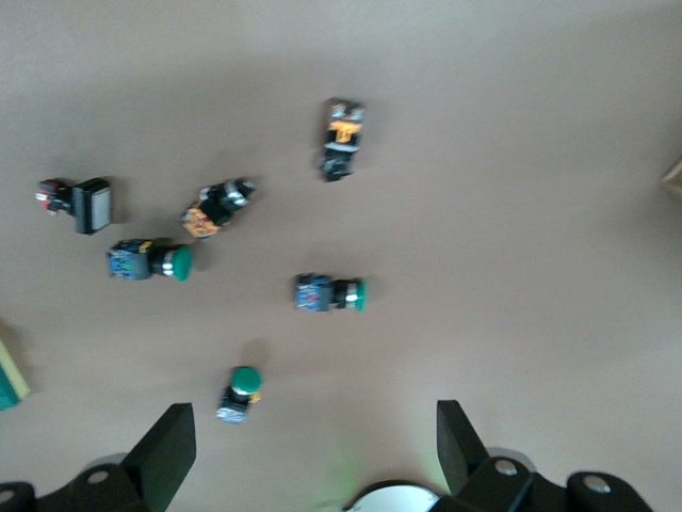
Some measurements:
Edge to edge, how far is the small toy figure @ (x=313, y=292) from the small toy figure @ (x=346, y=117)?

5 in

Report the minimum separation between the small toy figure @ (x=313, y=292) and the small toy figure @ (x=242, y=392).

5 in

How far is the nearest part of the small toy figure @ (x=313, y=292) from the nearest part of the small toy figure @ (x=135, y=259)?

4 in

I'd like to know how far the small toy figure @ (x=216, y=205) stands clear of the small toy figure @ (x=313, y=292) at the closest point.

4 in

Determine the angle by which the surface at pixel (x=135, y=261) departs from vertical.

86 degrees

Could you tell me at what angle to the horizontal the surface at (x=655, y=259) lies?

0 degrees

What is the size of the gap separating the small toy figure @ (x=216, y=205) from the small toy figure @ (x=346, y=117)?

3 in

